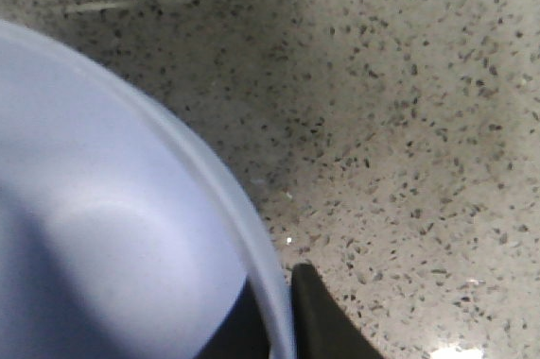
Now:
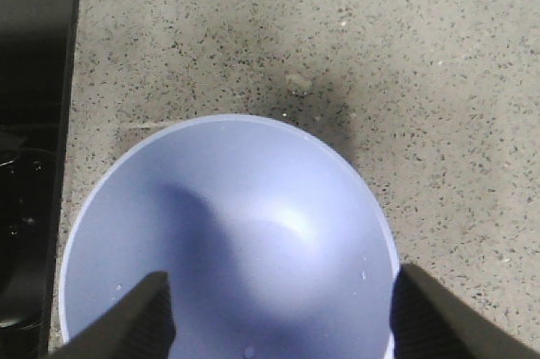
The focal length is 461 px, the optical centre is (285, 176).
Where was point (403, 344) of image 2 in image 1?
on the gripper
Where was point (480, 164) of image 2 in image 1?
[479, 81]
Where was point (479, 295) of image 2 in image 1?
[464, 299]
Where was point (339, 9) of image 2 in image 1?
out of view
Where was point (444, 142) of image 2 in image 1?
[417, 41]
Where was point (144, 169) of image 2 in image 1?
out of view
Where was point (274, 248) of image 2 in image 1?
[131, 240]
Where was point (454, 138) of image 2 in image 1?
[436, 34]
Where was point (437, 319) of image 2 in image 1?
on the gripper
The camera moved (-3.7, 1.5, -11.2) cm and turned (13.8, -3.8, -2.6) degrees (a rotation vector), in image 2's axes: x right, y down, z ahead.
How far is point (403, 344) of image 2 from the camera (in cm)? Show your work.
Match in image 1: it moves with the camera, so can't triangulate
Depth ≈ 10.7 cm
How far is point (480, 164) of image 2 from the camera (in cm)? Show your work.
Match in image 1: (479, 81)
Lens distortion: small
With the camera's turn undone = (479, 81) rotated by (-13.8, 3.8, 2.6) degrees = (514, 202)
Parallax in y = 202 − 164 = 38 px
Pixels from centre = 202 − 176 = 26 px
Depth = (focal length × move down − pixels from centre × move ahead) ÷ parallax = (461 × 1.5 − 26 × (-11.2)) ÷ 38 = (691.5 − (-291.2)) ÷ 38 = 982.7 ÷ 38 = 25.9 cm
